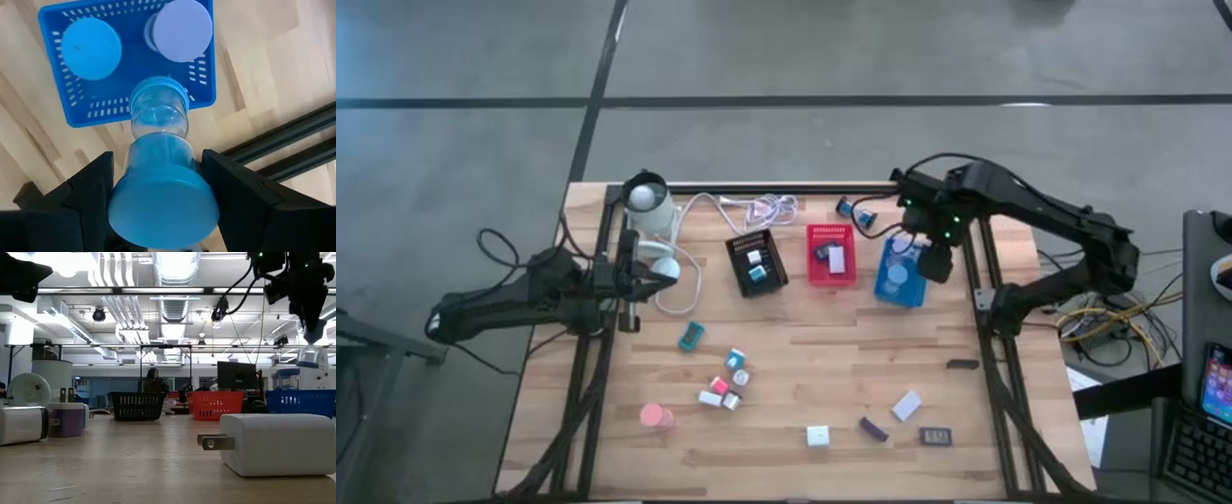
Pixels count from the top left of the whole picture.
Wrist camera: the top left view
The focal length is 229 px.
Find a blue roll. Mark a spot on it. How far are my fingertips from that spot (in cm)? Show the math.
Where the fingertips would meet: pixel (163, 162), depth: about 10.9 cm
Blue roll: pixel (92, 48), depth: about 19.0 cm
Ahead = object depth - fingertip depth = 19.0 - 10.9 = 8.1 cm
Right of the fingertips: about -5.1 cm
Down from the fingertips: about -8.2 cm
Distance = sqrt(ahead^2 + right^2 + down^2) = sqrt(8.1^2 + (-5.1)^2 + (-8.2)^2) = 12.6 cm
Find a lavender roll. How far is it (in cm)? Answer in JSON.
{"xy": [182, 28], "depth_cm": 18.7}
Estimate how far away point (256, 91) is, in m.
0.293
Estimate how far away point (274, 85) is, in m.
0.292
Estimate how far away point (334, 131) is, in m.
0.317
